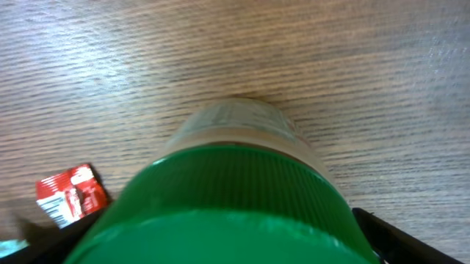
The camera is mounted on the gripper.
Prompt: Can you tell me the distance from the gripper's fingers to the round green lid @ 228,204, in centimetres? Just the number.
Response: 4.9

